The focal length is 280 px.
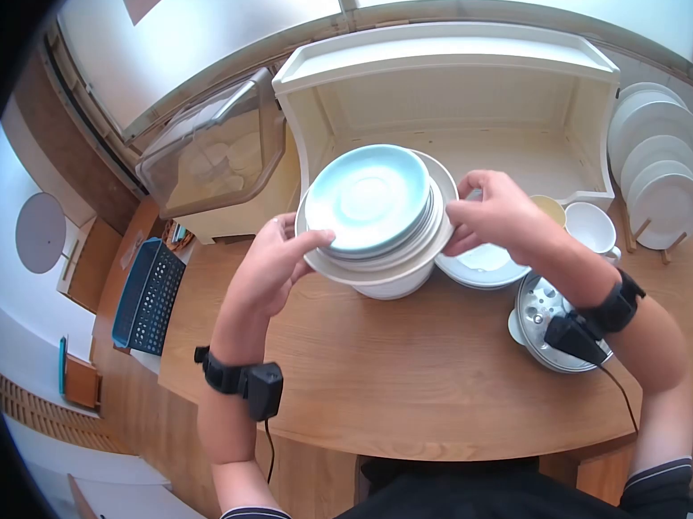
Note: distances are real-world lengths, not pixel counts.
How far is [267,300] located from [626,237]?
23.50 inches

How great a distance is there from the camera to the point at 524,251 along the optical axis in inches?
7.34

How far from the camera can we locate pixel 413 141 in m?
0.587

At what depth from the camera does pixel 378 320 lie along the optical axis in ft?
1.357

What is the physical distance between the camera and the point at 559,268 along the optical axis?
169 millimetres

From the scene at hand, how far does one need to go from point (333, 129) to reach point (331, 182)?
358 millimetres

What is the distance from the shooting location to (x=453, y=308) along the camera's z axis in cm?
38.5

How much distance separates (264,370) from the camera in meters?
0.237

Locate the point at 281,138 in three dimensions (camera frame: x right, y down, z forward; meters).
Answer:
(-0.125, -0.217, 0.460)

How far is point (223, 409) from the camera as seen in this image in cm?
23.3

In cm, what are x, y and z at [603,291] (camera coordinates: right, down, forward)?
(20.1, 2.6, 14.7)

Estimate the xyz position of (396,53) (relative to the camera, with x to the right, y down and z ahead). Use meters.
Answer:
(0.057, -0.301, 0.315)

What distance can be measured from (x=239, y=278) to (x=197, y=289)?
40.9 centimetres

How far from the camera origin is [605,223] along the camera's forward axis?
0.987 feet

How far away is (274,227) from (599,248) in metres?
0.487

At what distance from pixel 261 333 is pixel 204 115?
0.359m

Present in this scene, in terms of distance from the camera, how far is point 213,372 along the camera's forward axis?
232 millimetres

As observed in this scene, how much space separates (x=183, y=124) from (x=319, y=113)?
0.944 feet
